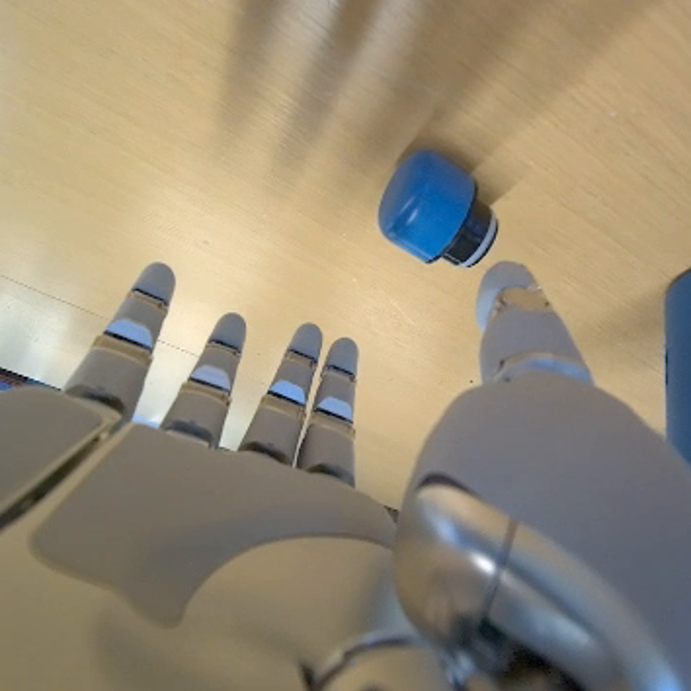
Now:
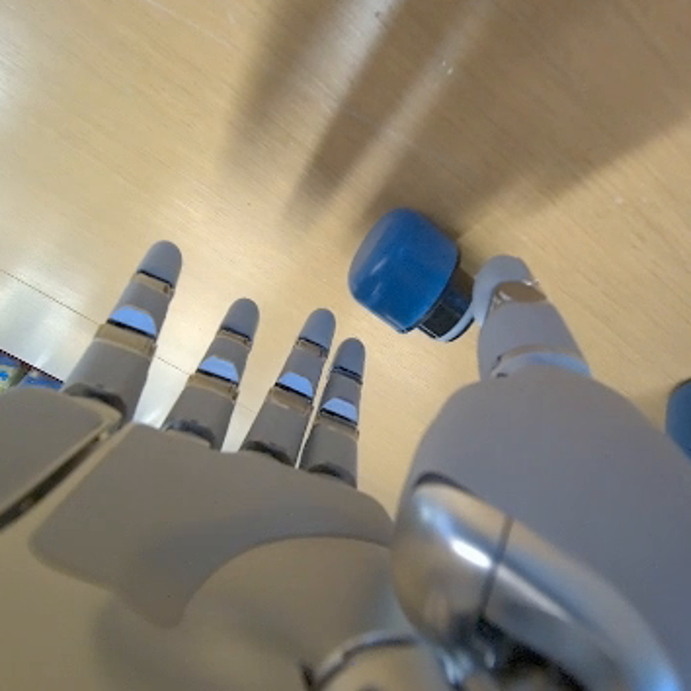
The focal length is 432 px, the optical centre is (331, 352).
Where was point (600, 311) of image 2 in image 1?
[600, 222]
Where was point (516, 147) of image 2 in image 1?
[521, 79]
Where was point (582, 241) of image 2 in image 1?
[582, 157]
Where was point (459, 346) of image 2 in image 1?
[473, 280]
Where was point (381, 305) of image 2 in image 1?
[409, 238]
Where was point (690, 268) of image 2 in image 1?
[675, 167]
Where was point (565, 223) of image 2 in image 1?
[566, 143]
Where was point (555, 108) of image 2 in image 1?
[553, 39]
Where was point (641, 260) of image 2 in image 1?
[633, 167]
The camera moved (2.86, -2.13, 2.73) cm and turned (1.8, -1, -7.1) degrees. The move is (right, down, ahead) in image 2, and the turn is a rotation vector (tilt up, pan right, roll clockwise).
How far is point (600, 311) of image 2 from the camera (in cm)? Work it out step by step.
In image 1: (600, 222)
Lens distortion: small, but non-square pixels can throw off triangulation
Depth ≈ 20.8 cm
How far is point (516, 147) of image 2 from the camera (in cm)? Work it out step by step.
In image 1: (521, 79)
Lens distortion: small, but non-square pixels can throw off triangulation
Depth ≈ 15.7 cm
